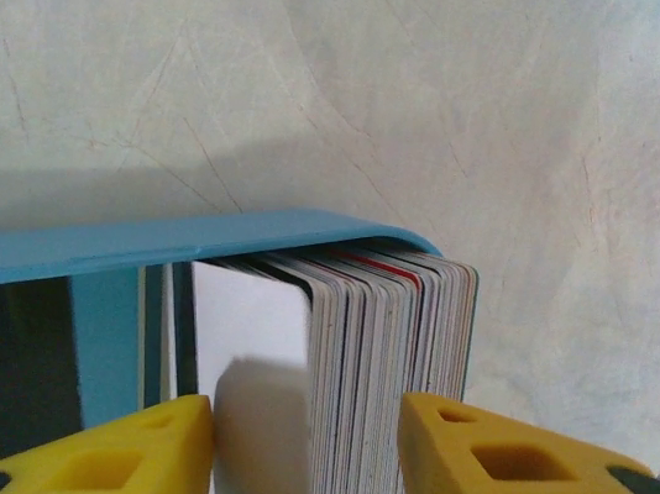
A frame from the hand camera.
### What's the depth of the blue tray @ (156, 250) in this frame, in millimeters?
99

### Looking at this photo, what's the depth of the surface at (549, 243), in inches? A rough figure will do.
10

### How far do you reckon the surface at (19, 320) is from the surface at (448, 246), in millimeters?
155

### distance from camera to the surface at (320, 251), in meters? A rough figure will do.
0.13

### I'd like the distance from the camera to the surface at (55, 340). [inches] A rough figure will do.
5

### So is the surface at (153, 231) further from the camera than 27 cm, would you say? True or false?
false

